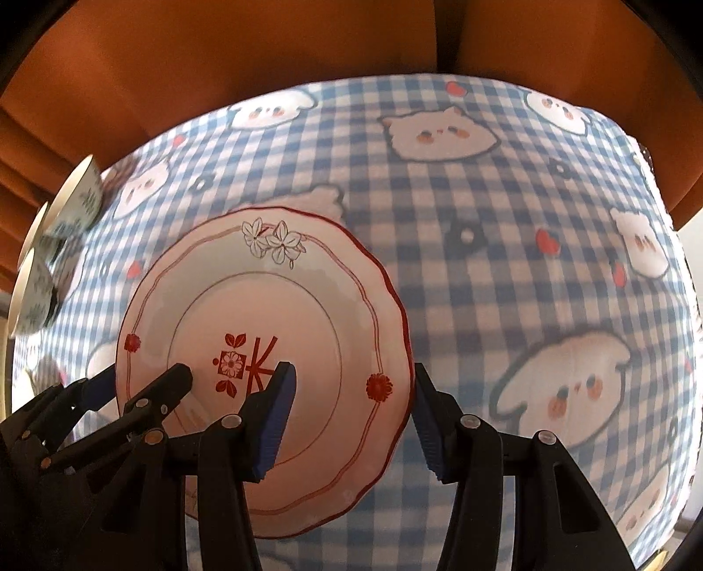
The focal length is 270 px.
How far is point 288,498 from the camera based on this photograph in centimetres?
9.4

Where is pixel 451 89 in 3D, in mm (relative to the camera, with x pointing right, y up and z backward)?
(106, 220, -202)

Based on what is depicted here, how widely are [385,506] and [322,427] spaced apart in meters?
0.065

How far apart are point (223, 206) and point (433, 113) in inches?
8.19

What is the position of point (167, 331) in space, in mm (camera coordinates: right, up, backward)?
(-105, -18, -130)

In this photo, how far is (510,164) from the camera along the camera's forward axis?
6.85 inches

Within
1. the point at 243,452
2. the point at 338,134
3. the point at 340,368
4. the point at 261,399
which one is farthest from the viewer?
the point at 338,134

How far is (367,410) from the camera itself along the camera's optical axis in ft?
0.324

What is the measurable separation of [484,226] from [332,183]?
0.111m

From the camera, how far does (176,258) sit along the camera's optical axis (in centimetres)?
12.7

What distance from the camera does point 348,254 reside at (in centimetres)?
11.7

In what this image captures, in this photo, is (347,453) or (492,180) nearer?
(347,453)

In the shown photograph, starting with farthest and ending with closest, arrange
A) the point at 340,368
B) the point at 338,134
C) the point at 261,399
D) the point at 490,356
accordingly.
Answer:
the point at 338,134, the point at 490,356, the point at 340,368, the point at 261,399

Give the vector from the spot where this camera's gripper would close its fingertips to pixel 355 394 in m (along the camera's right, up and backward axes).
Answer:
(0.001, -0.001, 0.025)

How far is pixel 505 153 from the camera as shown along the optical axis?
178mm

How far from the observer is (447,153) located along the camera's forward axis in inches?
7.22

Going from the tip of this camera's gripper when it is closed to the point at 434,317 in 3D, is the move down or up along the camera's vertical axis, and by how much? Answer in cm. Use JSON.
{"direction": "up", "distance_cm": 2.7}

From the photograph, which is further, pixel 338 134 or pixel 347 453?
pixel 338 134

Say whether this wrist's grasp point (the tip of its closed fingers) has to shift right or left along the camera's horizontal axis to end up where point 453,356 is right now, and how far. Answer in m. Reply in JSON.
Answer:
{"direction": "right", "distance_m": 0.055}

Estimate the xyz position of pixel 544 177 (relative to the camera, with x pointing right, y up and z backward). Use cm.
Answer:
(16.5, 10.5, -16.7)

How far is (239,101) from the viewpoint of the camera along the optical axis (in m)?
0.247

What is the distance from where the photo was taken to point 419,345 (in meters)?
0.140

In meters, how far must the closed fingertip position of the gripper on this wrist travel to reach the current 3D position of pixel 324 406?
0.024

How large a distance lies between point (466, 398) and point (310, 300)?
0.095 meters

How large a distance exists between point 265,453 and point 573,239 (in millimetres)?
226

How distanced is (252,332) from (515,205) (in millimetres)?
192
